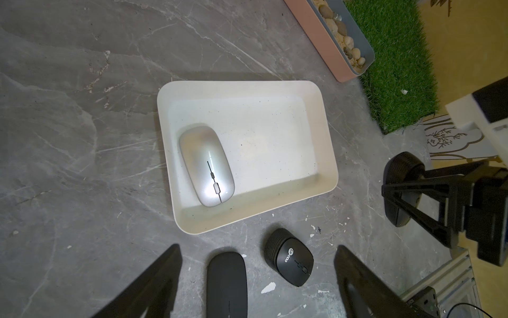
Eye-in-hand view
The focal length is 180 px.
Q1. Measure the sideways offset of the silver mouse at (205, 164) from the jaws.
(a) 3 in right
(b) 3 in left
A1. (b)

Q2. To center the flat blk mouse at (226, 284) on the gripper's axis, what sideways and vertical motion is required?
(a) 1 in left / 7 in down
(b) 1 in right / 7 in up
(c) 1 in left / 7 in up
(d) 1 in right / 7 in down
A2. (a)

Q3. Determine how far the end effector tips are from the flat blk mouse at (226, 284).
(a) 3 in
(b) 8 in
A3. (b)

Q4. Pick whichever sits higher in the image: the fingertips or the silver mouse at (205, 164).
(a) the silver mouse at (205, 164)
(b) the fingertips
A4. (a)

